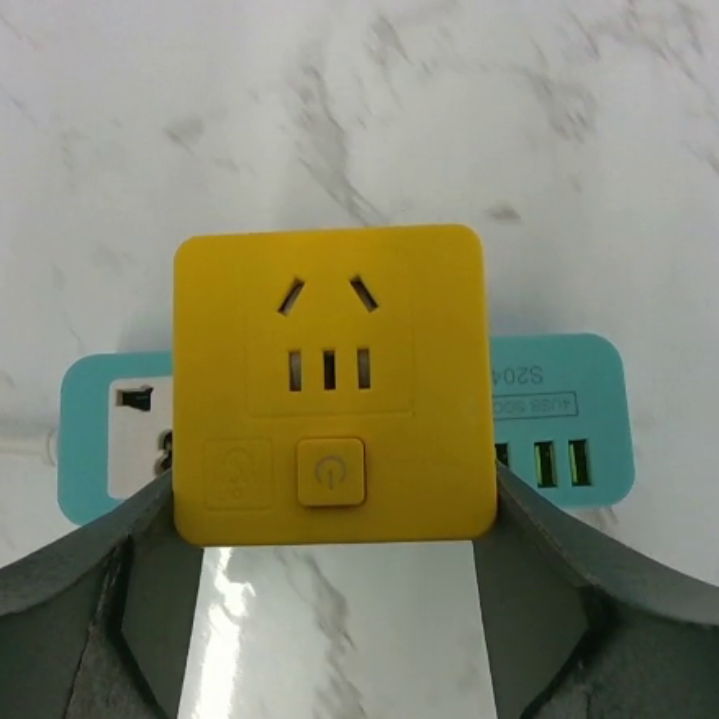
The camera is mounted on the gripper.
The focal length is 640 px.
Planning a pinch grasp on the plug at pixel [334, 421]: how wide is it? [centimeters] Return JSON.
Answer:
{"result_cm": 5.6}
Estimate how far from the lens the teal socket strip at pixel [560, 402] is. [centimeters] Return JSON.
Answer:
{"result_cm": 17.1}
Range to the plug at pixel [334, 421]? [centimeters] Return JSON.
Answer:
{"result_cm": 11.3}
